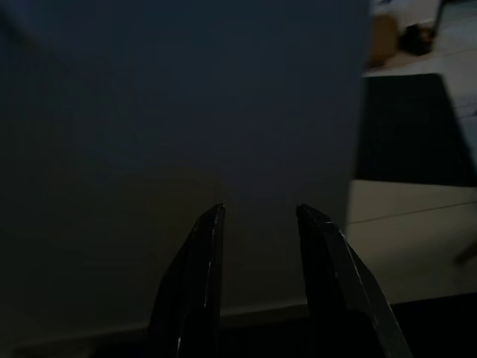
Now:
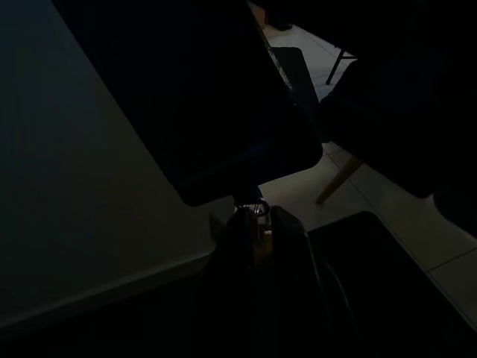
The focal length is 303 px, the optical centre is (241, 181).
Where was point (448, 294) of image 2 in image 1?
out of view
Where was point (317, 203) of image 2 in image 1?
[456, 261]
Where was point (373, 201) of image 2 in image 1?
out of view
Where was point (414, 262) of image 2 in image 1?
out of view
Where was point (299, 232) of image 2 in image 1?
on the gripper
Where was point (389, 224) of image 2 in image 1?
out of view
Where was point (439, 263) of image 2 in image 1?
out of view
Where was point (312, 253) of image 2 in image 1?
on the gripper
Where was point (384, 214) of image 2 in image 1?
out of view
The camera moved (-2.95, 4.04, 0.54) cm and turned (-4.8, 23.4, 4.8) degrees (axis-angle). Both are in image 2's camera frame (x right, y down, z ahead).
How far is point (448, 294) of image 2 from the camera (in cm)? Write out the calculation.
Match in image 1: out of view, so can't triangulate
Depth ≈ 93.2 cm
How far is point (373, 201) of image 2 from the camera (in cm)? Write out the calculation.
Match in image 1: out of view, so can't triangulate
Depth ≈ 110.4 cm
